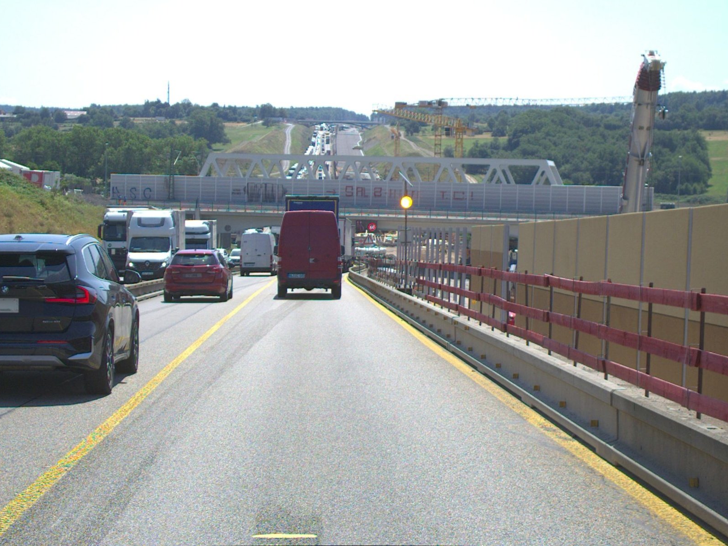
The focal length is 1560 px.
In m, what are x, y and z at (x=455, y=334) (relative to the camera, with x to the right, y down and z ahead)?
(1.46, 0.98, 24.95)

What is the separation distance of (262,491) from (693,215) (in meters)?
27.6

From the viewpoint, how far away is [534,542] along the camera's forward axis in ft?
27.0

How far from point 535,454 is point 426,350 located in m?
11.6

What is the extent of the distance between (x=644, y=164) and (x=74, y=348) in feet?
187

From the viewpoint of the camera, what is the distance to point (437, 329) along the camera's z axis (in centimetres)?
2750

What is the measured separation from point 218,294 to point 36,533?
35.3m

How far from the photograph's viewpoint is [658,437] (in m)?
10.3

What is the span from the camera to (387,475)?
10.4m

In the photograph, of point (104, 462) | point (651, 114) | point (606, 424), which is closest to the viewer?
point (104, 462)

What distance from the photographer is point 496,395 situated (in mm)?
16386

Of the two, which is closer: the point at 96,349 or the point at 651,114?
the point at 96,349

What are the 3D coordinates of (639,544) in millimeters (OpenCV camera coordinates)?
(1436, 1409, 8181)

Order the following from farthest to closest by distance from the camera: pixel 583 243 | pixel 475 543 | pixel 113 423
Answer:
1. pixel 583 243
2. pixel 113 423
3. pixel 475 543

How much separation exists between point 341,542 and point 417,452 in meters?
3.86

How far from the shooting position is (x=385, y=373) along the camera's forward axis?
62.4ft

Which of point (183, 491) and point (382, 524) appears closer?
point (382, 524)

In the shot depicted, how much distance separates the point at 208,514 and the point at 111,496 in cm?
88

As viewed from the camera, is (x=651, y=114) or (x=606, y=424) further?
(x=651, y=114)

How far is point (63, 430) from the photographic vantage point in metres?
12.7

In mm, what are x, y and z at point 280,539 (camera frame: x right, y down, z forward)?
(-439, 1391, 8187)

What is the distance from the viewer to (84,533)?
8215 mm

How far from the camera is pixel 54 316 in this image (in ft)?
47.0
